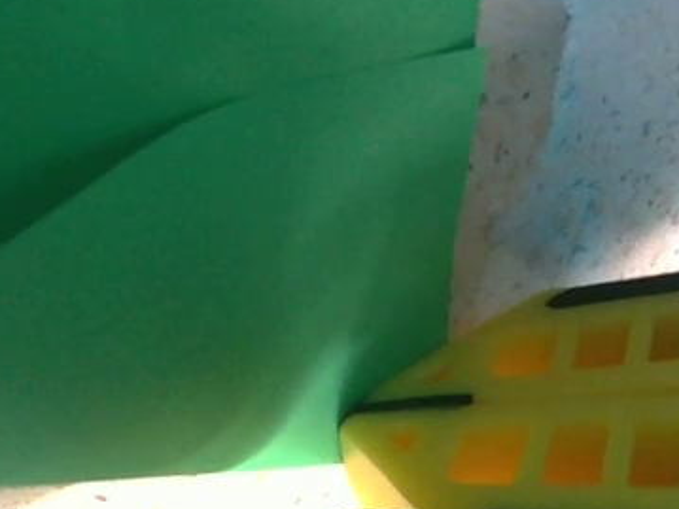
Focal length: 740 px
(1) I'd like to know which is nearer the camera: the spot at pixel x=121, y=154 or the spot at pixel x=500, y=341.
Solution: The nearer one is the spot at pixel x=121, y=154.
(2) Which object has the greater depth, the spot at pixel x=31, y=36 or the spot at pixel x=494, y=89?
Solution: The spot at pixel x=494, y=89 sits farther back.
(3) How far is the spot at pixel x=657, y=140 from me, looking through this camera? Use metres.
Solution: It's 0.13 m away.
